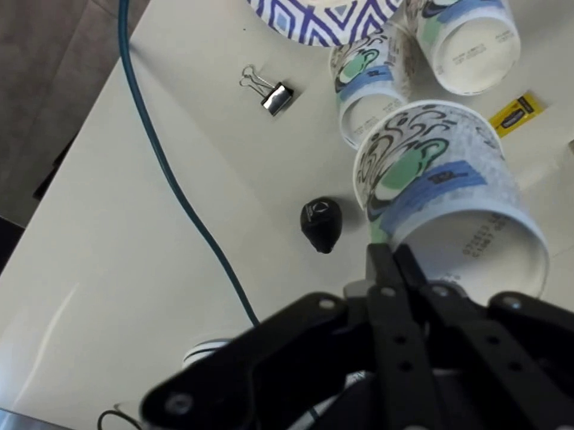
Say the depth of point x=436, y=20.
=> approximately 12.8 inches
What depth would a depth sensor at the camera report for point x=143, y=363?
=> approximately 39.2 inches
quick q: point x=406, y=134 farther from cam than point x=179, y=82? True or false?
=> false
What depth would a depth sensor at the camera report for point x=247, y=347?
=> approximately 4.0 inches
Given 66 inches, is point x=33, y=363 nearer the camera than that? True or false?
=> true
Depth reading at point x=299, y=61?
=> approximately 17.8 inches
how far is it point x=143, y=363 to point x=299, y=61
=> approximately 31.6 inches
